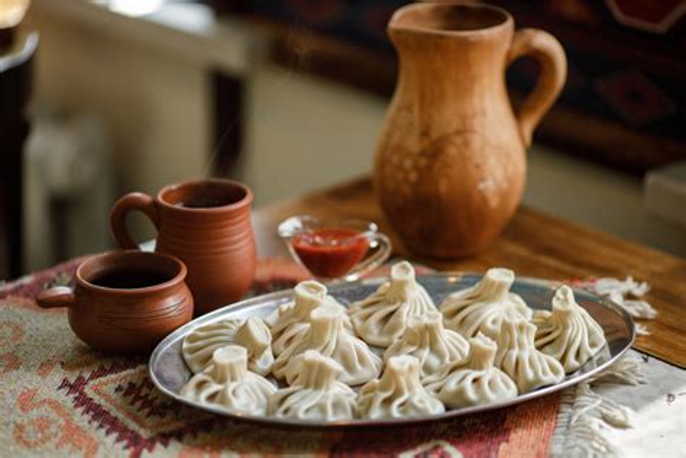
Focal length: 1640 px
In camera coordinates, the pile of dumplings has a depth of 1.37 metres.
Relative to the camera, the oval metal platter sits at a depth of 1.52 metres.
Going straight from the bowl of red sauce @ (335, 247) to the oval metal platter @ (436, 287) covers 0.11 metres.
